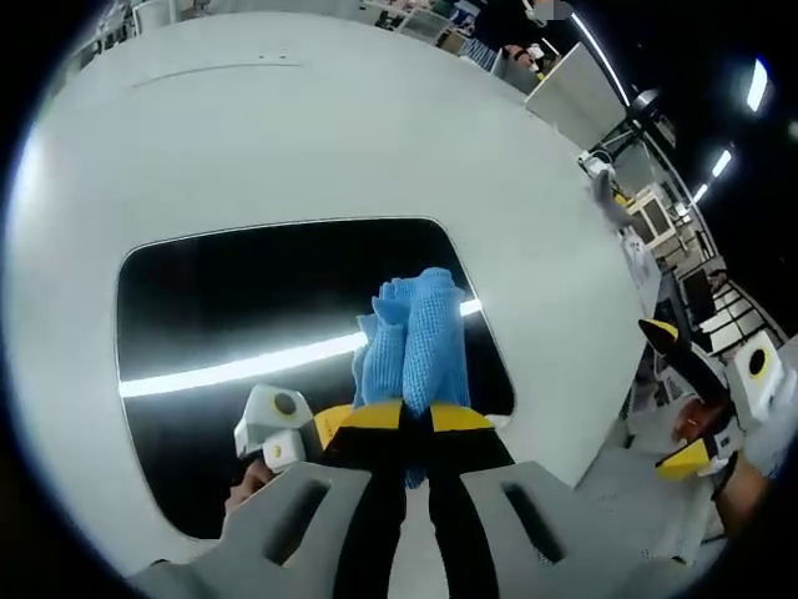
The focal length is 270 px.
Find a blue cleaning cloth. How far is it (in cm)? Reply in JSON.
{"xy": [412, 361], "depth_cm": 12.2}
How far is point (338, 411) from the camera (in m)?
0.12
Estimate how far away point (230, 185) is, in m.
0.14
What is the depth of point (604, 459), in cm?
18.2
